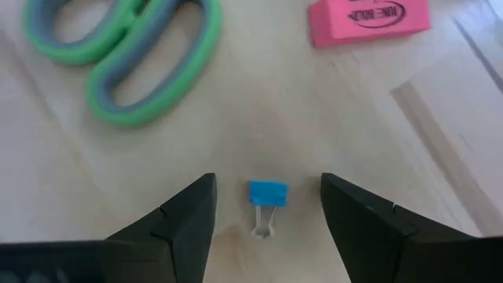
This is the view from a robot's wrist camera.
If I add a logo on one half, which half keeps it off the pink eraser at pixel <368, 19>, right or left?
Left
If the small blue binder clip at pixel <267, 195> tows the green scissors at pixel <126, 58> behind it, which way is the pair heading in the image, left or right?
Right
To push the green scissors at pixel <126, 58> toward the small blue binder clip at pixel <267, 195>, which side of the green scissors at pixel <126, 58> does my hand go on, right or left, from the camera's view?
Left
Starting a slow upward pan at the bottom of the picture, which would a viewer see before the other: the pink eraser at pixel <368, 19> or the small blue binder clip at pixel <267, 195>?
The small blue binder clip
